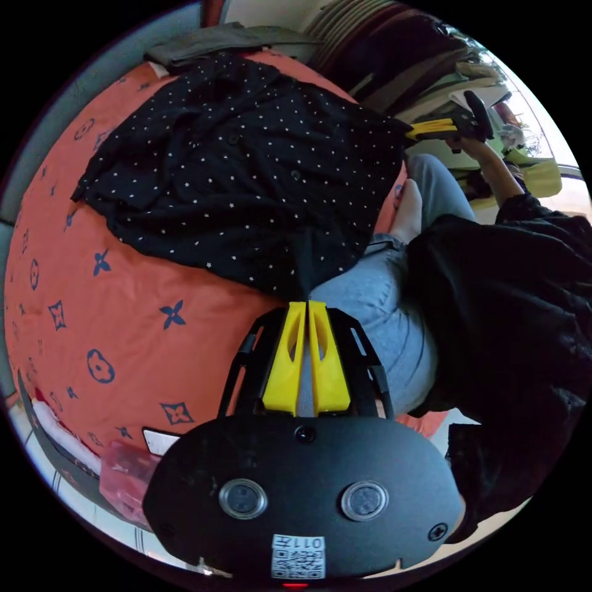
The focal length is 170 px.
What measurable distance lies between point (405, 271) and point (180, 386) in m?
0.454

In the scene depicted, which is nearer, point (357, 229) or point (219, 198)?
point (219, 198)

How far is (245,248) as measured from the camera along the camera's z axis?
22.5cm

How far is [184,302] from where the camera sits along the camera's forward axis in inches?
8.59

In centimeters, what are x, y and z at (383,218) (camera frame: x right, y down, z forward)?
(18.5, -17.8, 32.8)

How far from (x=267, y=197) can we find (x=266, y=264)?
10.1 cm

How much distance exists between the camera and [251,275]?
0.234 m

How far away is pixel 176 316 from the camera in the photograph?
21.6 centimetres

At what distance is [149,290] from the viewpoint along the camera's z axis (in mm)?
196

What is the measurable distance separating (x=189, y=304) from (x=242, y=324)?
0.085m

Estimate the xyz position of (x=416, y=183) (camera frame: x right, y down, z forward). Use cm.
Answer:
(31.7, -31.3, 33.5)

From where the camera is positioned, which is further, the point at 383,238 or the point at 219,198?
the point at 383,238

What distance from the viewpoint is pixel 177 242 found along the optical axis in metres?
0.191

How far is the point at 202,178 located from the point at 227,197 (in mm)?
64

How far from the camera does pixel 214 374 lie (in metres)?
0.247

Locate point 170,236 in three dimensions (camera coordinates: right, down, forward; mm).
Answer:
(-173, -87, 188)

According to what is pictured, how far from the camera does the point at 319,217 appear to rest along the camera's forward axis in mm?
246

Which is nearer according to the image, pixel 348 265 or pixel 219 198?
pixel 219 198

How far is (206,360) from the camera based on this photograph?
24.2 cm

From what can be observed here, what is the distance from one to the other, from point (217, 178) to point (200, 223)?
0.076 m

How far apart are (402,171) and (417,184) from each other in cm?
5.3
